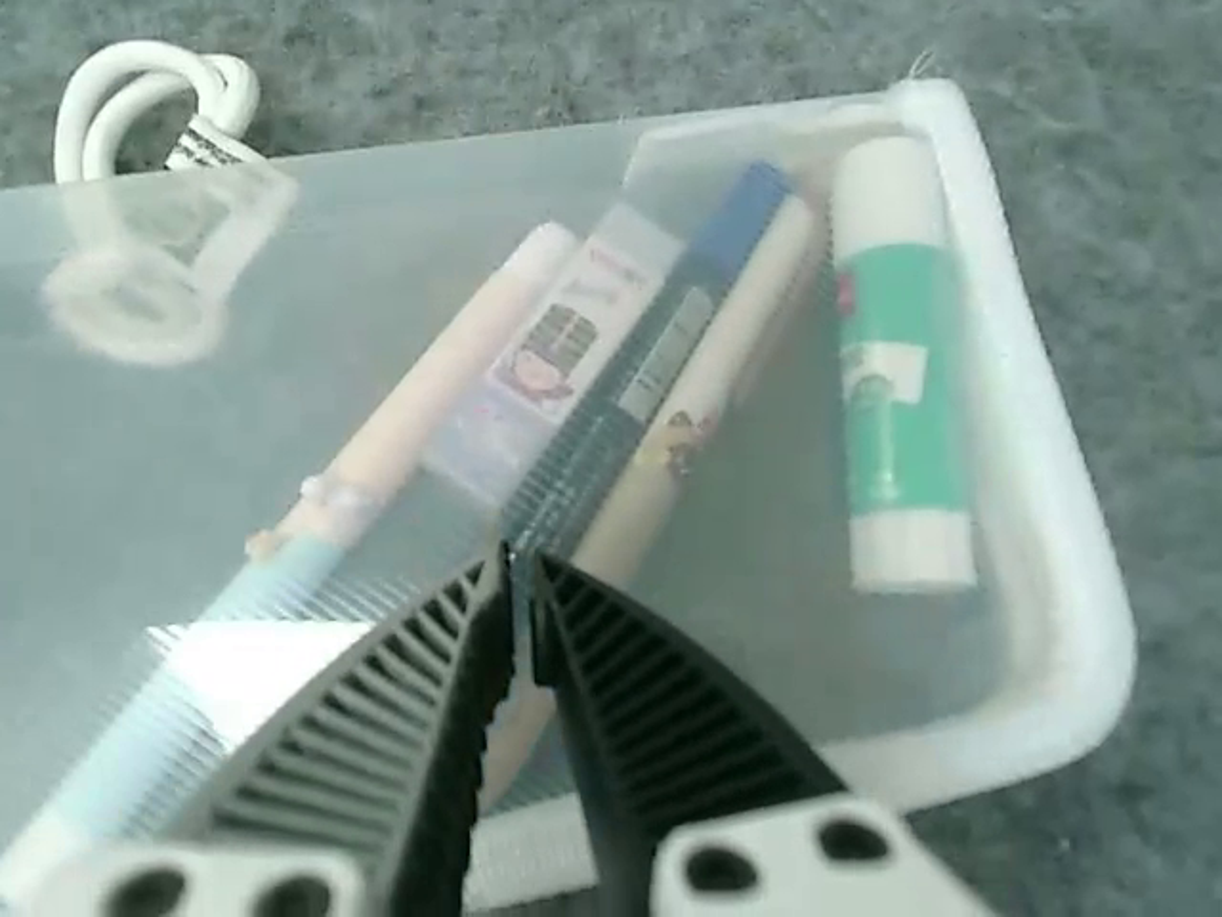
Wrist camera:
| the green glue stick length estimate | 3.4 inches. |
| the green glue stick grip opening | 0.8 inches. |
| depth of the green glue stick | 5.7 inches. |
